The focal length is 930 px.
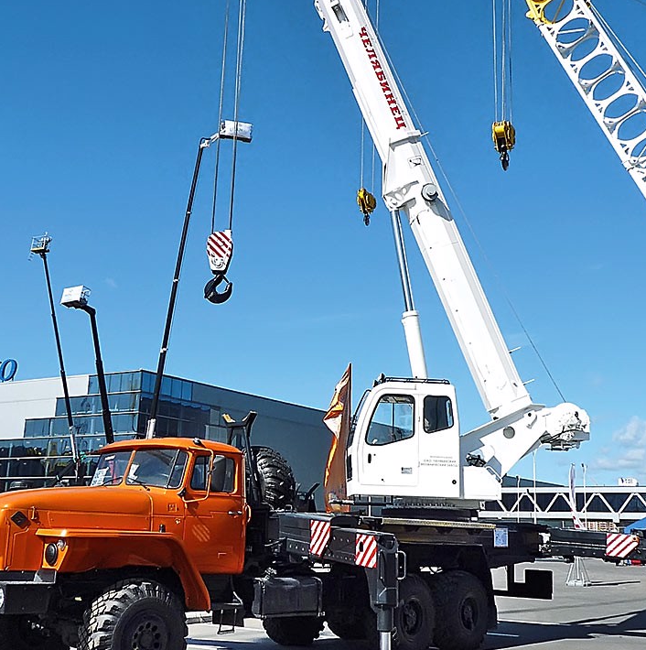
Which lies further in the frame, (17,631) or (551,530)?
(551,530)

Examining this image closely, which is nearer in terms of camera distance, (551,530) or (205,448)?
(205,448)

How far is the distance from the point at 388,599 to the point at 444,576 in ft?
16.2

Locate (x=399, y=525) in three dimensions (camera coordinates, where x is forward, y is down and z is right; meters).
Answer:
(13.34, 2.83, 1.08)

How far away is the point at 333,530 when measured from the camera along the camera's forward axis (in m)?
10.9

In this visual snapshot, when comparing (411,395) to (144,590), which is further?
(411,395)

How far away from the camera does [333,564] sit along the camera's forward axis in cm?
1308

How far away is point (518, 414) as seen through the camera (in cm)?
1582

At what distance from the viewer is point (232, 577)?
11.6 metres

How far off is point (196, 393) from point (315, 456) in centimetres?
1352

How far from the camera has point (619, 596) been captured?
2611cm

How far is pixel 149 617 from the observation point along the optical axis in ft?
31.6

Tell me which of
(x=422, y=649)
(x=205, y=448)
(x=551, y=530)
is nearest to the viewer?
(x=205, y=448)

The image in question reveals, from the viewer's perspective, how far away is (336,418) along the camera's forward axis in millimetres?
14707

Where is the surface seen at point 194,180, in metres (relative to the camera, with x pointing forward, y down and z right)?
(22.04, -3.43, -3.06)

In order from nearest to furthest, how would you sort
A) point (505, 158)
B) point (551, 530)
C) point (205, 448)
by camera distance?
point (205, 448)
point (551, 530)
point (505, 158)

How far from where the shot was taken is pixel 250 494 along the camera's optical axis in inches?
465

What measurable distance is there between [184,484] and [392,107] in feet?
30.6

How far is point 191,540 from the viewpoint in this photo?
1080 cm

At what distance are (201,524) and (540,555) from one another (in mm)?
6985

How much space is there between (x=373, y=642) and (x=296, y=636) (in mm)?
1178

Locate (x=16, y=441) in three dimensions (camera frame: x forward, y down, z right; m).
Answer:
(56.90, 7.05, -18.54)

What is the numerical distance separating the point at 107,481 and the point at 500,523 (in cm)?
665
